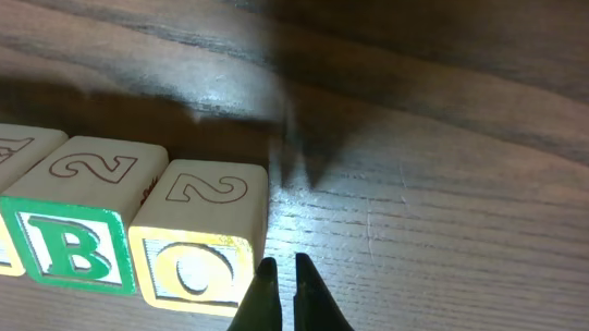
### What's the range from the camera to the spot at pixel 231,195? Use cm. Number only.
9.1

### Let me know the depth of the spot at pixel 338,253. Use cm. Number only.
12.2

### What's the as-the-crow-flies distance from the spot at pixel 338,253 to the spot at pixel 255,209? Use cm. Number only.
4.5

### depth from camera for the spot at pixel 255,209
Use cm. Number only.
8.9

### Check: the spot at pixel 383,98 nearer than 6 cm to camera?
Nope.

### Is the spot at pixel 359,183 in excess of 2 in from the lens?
Yep.

